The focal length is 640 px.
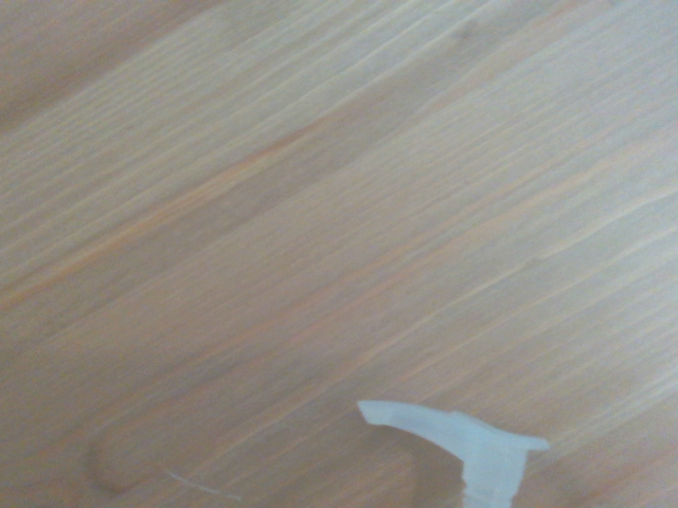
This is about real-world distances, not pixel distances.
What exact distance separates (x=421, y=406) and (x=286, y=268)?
5.3 cm

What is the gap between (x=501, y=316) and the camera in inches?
6.91

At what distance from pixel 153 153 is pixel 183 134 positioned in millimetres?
11

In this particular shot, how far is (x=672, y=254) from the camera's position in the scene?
17.6cm

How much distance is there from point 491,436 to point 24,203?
0.483 ft

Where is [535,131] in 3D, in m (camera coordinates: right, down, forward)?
(0.056, -0.035, 0.184)

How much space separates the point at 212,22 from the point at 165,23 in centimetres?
1.4

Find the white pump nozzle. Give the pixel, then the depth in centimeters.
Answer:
(458, 438), 16.8 centimeters

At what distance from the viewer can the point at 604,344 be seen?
173mm

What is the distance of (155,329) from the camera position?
0.593 ft

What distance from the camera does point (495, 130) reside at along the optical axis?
18.5cm

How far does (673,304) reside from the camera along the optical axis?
17.3 centimetres

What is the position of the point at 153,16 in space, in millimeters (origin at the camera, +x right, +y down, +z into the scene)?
(-57, -73, 199)

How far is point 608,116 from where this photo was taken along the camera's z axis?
183 millimetres

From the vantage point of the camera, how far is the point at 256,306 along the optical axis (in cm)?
18.0
